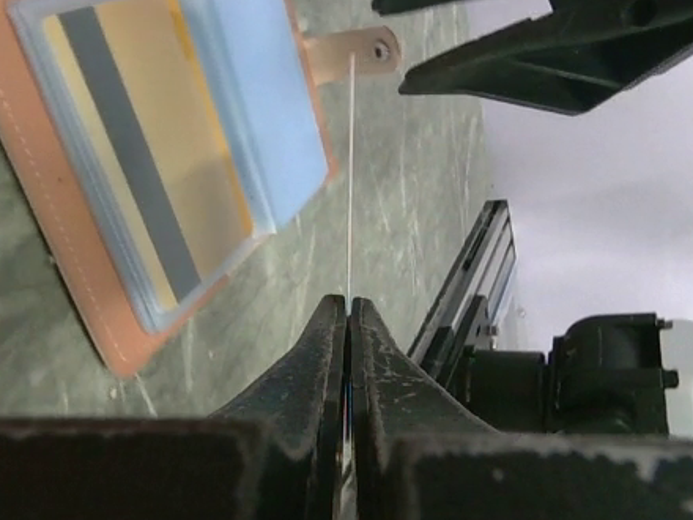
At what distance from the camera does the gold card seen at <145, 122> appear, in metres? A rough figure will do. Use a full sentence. From the lens, the gold card seen at <145, 122> is about 0.18 metres away.
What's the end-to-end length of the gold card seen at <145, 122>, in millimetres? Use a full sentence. Judging from the image, the gold card seen at <145, 122> is about 86 millimetres long.
